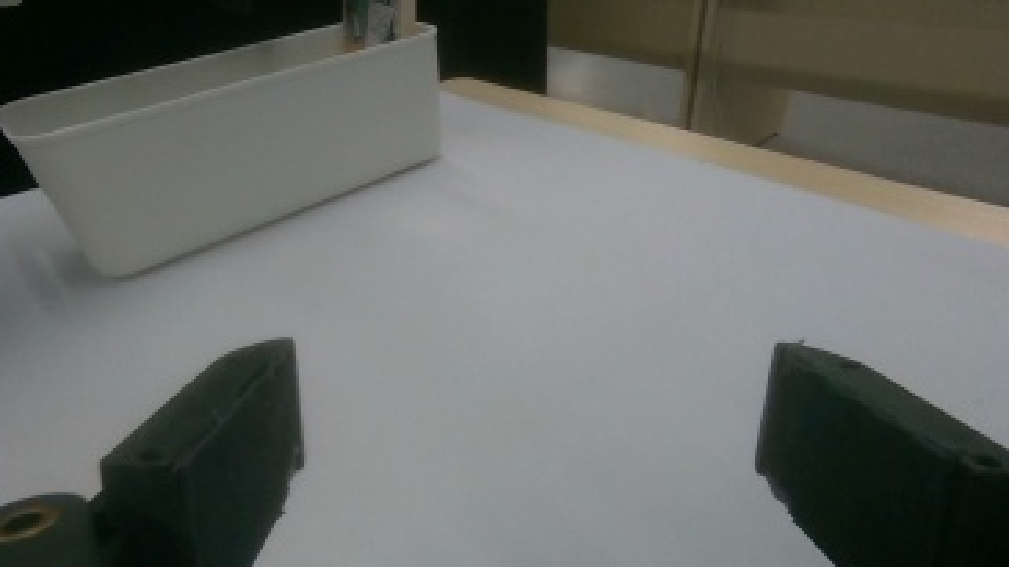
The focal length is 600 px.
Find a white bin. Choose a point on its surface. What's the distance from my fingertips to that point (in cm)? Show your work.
Where the fingertips would meet: at (522, 366), depth ≈ 11.2 cm
White bin: at (175, 153), depth ≈ 35.3 cm
Ahead = object depth - fingertip depth = 35.3 - 11.2 = 24.1 cm
Right of the fingertips ≈ -18.5 cm
Down from the fingertips ≈ -11.2 cm
Total distance = sqrt(ahead^2 + right^2 + down^2) = sqrt(24.1^2 + (-18.5)^2 + (-11.2)^2) = 32.4 cm
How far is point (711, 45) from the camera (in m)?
1.621
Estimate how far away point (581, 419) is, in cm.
25.3
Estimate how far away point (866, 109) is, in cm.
211.2
